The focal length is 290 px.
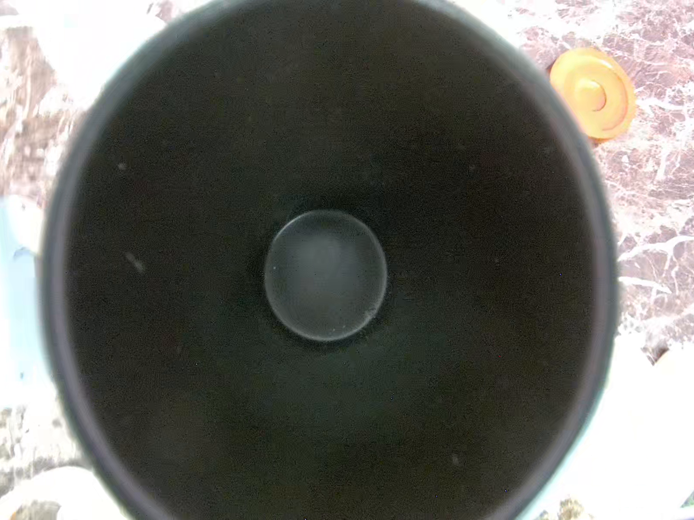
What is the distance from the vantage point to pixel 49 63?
26.9 centimetres

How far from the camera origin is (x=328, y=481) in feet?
0.212

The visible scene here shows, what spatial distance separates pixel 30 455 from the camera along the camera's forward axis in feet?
0.724

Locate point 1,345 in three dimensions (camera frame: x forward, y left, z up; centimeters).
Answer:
(17.8, 22.7, -5.2)

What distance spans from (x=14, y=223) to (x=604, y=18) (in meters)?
0.666

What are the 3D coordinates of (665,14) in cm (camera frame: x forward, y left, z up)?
(40.9, -41.6, 30.1)

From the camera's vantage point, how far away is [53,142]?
0.259m

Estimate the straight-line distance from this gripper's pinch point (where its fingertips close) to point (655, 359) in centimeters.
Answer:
40.7

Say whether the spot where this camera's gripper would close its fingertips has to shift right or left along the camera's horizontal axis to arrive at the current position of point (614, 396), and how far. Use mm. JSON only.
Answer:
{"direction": "right", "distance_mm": 206}

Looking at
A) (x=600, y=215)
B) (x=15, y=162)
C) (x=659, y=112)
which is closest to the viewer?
(x=600, y=215)

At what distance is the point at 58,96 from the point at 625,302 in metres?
0.614

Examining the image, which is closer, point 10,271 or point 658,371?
point 10,271

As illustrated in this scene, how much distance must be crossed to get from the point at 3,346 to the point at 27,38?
28.9cm

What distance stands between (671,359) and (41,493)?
57.4 centimetres

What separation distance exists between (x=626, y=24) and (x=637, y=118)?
0.407 ft

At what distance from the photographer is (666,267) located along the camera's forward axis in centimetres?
34.8

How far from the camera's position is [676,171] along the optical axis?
0.371 metres

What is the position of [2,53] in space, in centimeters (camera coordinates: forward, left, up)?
(26.3, 33.6, 18.9)

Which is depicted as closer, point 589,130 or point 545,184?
point 545,184

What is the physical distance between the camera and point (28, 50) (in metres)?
0.267

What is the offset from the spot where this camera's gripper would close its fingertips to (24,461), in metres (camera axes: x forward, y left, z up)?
(0.125, 0.255, -0.102)

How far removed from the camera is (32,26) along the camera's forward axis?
272 millimetres

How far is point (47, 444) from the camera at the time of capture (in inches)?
8.81

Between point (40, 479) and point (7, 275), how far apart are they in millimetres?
150

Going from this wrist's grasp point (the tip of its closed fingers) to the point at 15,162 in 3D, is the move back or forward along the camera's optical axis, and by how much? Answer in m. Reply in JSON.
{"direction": "forward", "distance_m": 0.157}

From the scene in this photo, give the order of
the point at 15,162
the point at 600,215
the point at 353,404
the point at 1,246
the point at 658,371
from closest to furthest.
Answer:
the point at 600,215
the point at 353,404
the point at 1,246
the point at 15,162
the point at 658,371

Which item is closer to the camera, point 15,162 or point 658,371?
point 15,162
